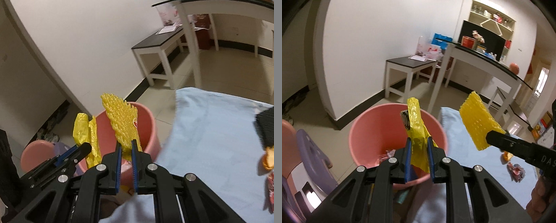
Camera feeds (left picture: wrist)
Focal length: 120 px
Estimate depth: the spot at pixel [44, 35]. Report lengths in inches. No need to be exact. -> Around 20 in.
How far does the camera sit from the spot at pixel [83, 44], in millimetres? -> About 713 mm from the camera.
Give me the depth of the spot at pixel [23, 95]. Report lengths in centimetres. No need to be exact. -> Roughly 126 cm.
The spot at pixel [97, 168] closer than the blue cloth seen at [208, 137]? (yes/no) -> yes
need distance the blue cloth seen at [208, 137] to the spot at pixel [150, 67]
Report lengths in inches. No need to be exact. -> Estimated: 46 in.
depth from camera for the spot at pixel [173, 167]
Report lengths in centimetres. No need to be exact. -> Depth: 21 cm.
